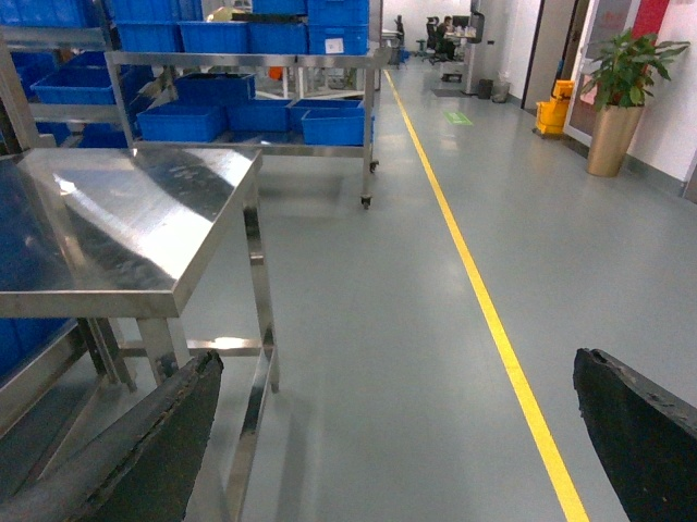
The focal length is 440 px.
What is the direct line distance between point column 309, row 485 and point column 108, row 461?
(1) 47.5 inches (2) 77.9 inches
1
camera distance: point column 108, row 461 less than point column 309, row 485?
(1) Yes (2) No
1
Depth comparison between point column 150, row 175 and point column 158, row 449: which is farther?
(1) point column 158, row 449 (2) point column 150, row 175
2
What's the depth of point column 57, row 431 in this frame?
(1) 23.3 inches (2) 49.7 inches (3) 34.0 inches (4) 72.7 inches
2
